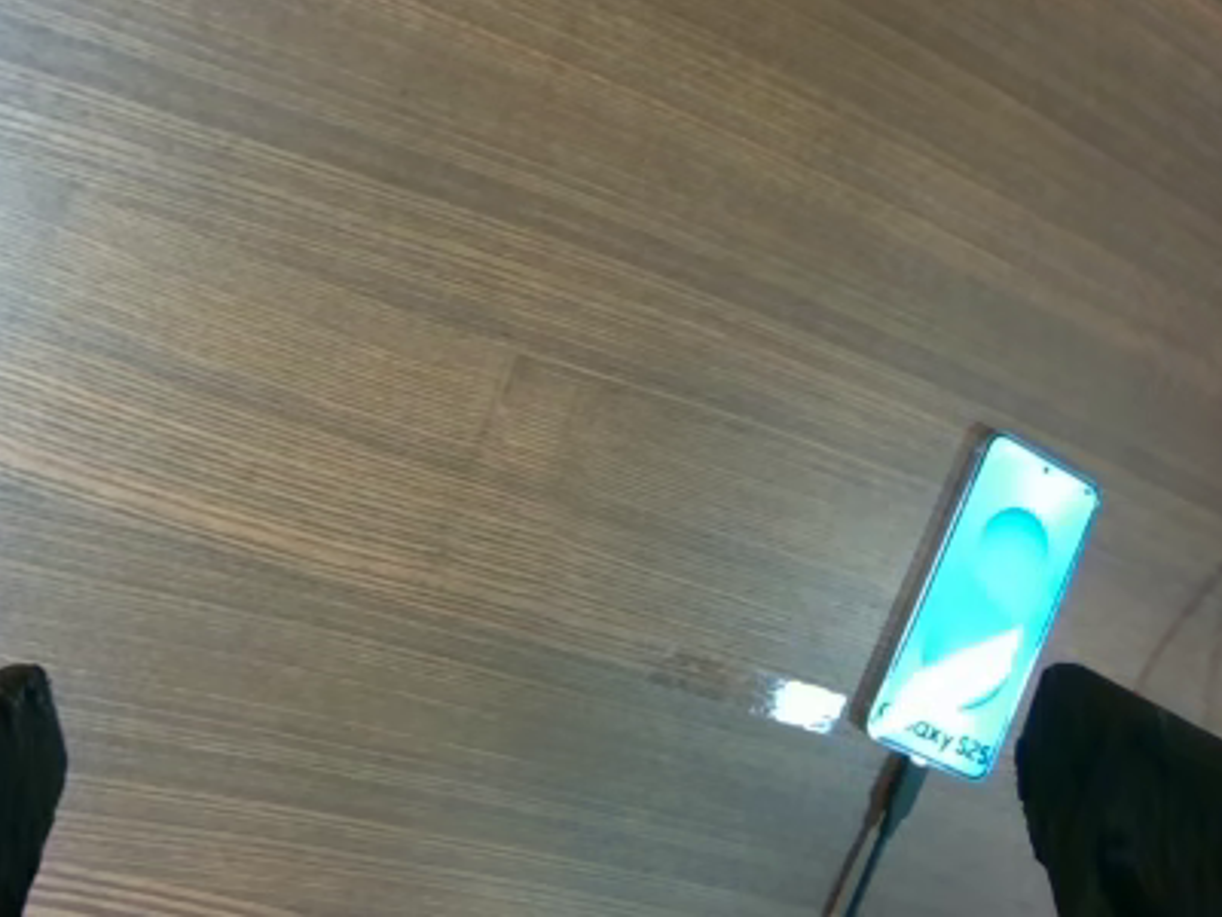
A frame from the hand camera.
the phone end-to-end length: 5.7 in
